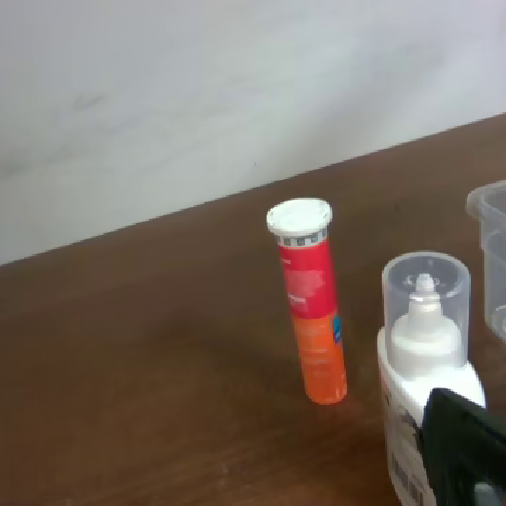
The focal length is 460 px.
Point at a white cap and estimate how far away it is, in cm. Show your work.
Pixel: (298, 217)
Endpoints: (266, 217), (331, 217)
Size in pixels = 331 - 266 = 65 px
True size: about 3.4 cm
Depth = focal length * true size / size in pixels = 460 * 3.4 / 65 = 24.1 cm
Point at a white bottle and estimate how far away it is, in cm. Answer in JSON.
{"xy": [423, 364], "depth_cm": 18.1}
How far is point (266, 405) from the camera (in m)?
0.315
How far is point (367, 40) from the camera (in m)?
0.574
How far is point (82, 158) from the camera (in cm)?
58.1
